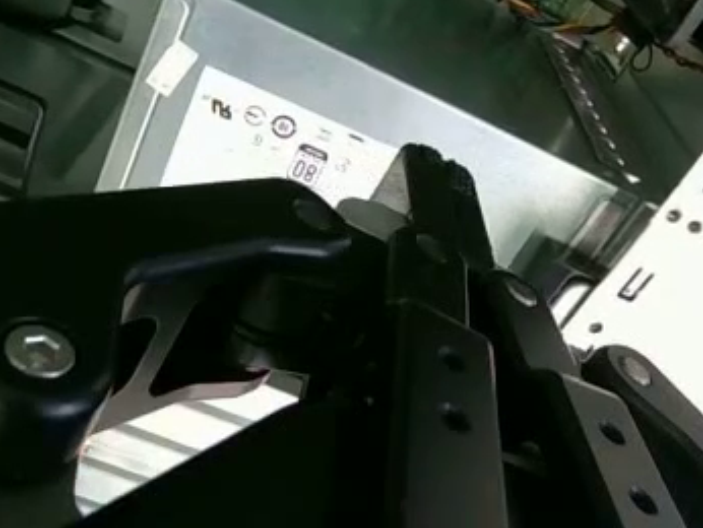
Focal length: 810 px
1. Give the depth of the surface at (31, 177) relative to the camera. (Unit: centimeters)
25.1 centimeters
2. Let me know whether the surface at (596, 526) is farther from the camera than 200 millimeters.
no
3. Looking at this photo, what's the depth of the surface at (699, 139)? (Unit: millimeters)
216 millimeters
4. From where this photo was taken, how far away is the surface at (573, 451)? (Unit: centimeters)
8.8 centimeters
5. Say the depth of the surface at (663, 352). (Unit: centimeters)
45.2 centimeters
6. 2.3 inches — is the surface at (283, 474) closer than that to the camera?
no
